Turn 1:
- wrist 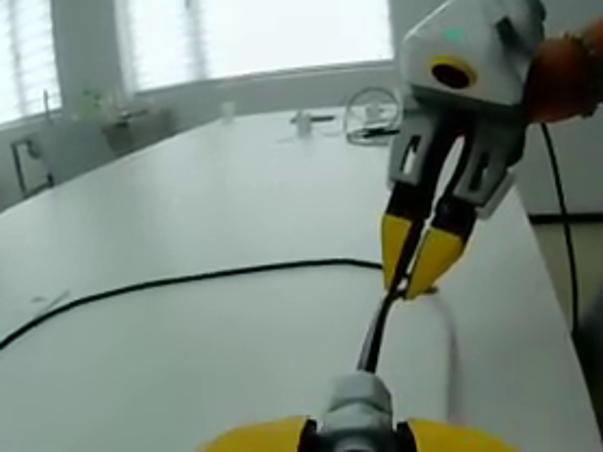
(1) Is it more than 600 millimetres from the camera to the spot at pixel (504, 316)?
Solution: no
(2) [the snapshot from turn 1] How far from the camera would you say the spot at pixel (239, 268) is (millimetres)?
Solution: 564 millimetres
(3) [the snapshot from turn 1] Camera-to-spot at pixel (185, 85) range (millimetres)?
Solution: 2897 millimetres
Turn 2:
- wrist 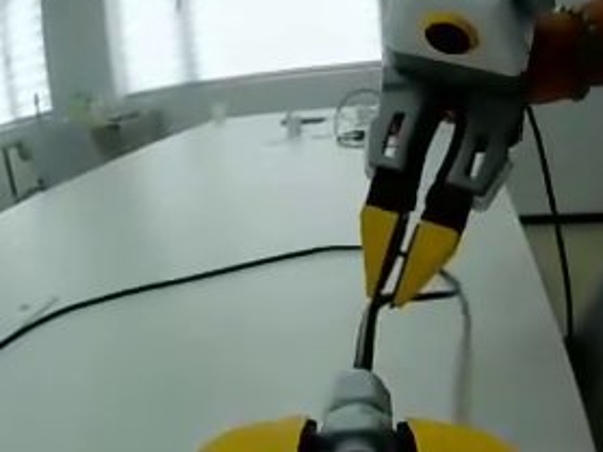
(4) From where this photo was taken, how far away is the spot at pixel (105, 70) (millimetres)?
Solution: 3001 millimetres
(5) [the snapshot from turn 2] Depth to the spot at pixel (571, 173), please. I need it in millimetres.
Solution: 2229 millimetres
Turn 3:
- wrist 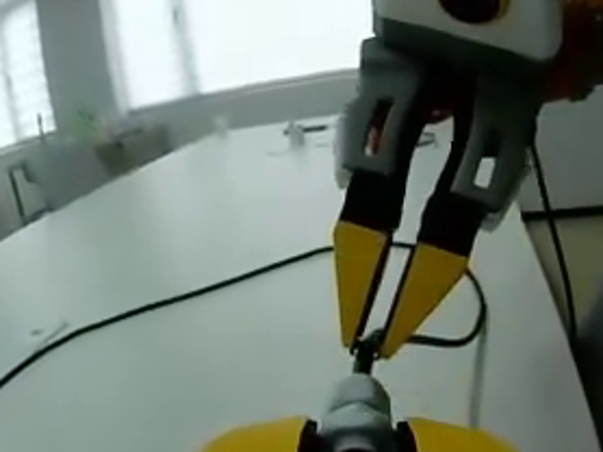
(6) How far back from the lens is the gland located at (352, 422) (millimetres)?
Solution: 107 millimetres
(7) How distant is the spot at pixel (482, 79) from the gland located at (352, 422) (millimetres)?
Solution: 150 millimetres
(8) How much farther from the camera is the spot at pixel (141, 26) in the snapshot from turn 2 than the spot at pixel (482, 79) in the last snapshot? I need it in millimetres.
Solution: 2665 millimetres
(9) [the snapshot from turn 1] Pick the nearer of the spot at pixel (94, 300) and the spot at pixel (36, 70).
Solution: the spot at pixel (94, 300)
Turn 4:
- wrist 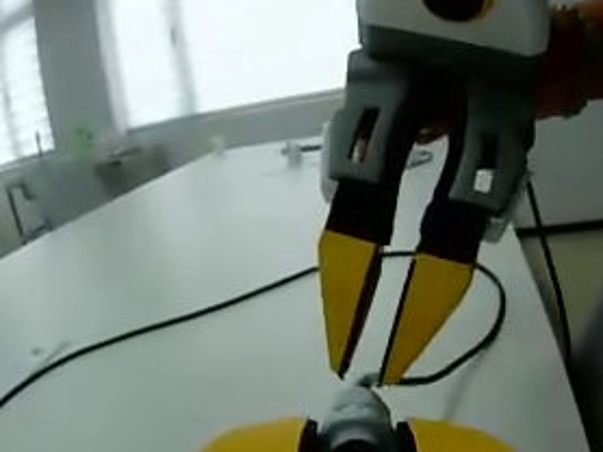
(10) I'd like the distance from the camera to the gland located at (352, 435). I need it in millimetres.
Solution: 102 millimetres
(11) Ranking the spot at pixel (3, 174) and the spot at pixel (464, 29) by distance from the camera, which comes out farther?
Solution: the spot at pixel (3, 174)
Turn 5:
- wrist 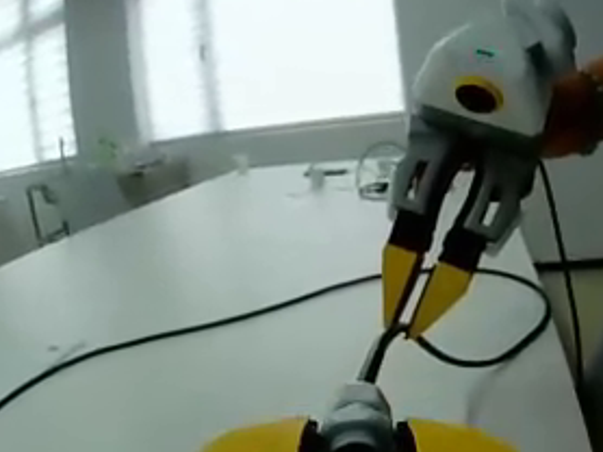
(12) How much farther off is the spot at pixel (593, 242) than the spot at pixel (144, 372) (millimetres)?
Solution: 1734 millimetres
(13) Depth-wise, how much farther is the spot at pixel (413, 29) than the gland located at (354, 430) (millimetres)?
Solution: 2201 millimetres
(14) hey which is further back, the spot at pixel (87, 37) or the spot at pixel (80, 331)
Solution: the spot at pixel (87, 37)
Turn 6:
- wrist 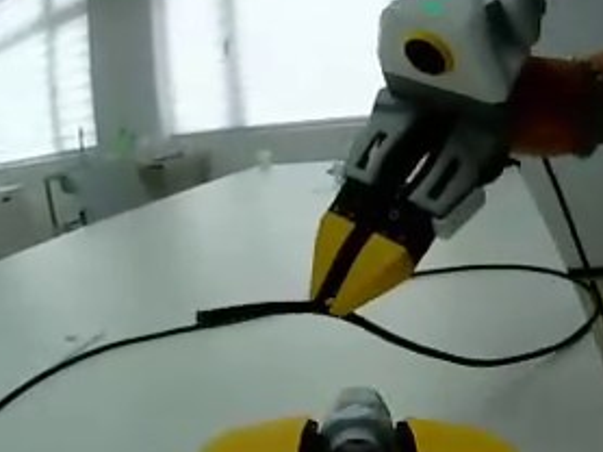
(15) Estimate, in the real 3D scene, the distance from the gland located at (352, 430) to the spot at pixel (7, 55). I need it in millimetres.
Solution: 5287 millimetres
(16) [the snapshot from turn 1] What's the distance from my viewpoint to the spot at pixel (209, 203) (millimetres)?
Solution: 853 millimetres
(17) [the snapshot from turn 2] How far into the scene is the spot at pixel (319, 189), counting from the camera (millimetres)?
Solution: 853 millimetres
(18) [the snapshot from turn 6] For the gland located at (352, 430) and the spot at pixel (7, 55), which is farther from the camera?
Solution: the spot at pixel (7, 55)
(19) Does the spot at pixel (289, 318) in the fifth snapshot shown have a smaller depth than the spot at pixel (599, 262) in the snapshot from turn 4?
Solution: yes
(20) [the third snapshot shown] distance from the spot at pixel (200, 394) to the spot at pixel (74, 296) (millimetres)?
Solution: 359 millimetres
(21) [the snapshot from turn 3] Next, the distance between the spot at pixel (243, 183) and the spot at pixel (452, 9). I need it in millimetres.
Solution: 964 millimetres
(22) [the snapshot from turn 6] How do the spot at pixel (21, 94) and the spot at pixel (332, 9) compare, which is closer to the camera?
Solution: the spot at pixel (332, 9)
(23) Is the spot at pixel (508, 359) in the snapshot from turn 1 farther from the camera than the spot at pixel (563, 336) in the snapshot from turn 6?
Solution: no
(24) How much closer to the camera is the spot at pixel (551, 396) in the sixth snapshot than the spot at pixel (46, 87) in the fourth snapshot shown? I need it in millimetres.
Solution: 2913 millimetres
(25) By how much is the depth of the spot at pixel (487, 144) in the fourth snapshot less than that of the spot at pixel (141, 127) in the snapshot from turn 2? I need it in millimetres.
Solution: 2607 millimetres
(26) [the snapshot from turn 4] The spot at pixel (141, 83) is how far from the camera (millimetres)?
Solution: 2976 millimetres
